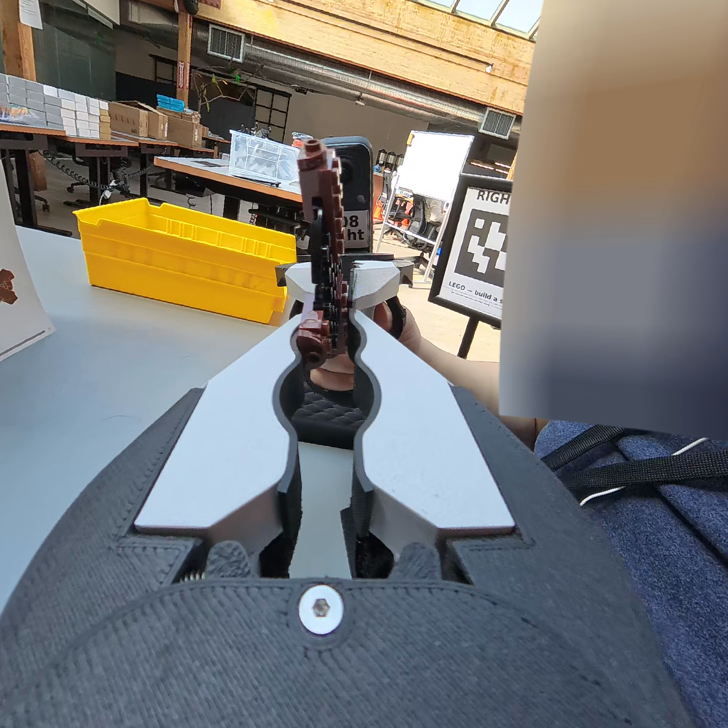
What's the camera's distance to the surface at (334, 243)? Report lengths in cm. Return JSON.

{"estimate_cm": 12.1}

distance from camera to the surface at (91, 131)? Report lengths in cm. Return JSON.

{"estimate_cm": 264.7}

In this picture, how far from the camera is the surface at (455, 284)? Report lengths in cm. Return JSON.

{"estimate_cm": 94.2}

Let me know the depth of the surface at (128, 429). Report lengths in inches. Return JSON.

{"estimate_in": 12.1}

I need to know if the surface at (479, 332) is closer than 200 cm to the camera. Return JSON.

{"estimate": false}

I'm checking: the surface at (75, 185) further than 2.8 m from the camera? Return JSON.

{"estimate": true}

